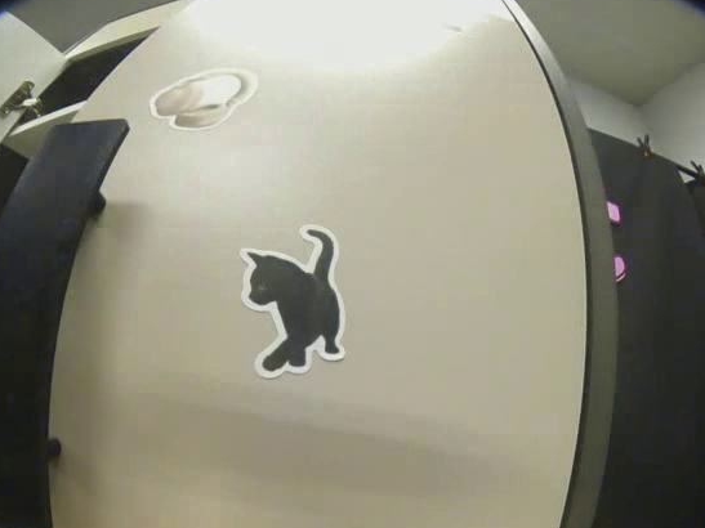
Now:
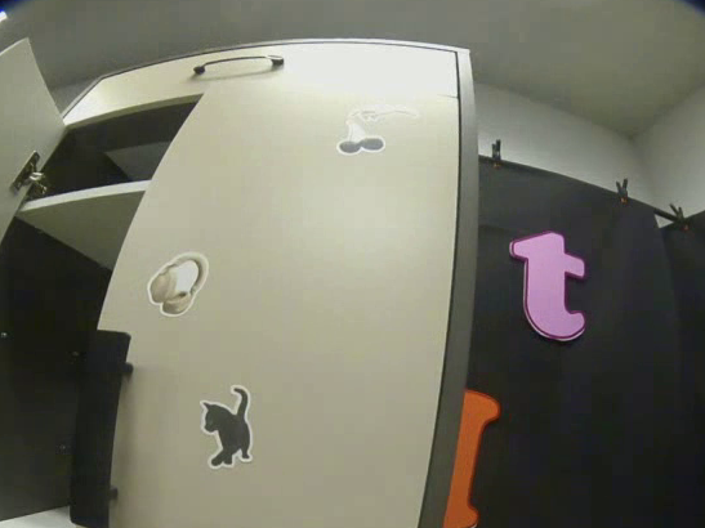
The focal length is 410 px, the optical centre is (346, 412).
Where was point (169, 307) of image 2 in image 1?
[187, 120]
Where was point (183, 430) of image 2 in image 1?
[205, 313]
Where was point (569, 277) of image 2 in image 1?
[609, 220]
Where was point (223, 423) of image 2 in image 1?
[287, 288]
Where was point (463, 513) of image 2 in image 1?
hidden
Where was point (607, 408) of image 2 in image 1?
[654, 359]
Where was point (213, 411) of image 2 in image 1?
[266, 267]
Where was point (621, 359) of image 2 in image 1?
[664, 308]
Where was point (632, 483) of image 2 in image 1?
[680, 441]
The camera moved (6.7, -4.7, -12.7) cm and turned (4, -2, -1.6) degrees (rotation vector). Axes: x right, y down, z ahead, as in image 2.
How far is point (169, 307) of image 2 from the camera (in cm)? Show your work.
Match in image 1: (187, 120)
Lens distortion: too large to triangulate
Depth by eye ≈ 26.7 cm
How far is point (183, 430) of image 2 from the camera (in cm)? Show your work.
Match in image 1: (205, 313)
Lens distortion: too large to triangulate
Depth by eye ≈ 26.4 cm
